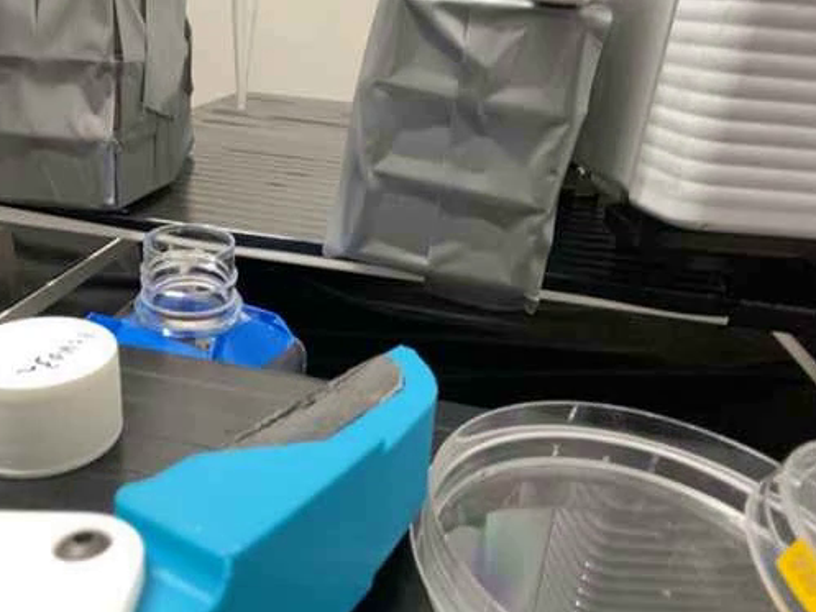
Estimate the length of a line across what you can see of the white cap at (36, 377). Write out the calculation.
Physical span ~ 4.1 cm
Endpoints: (31, 319), (47, 476)
Span in pixels = sqrt((47 - 31)**2 + (476 - 319)**2) = 158 px
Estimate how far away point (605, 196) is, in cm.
37.4
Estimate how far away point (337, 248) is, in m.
0.312
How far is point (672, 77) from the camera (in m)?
0.263
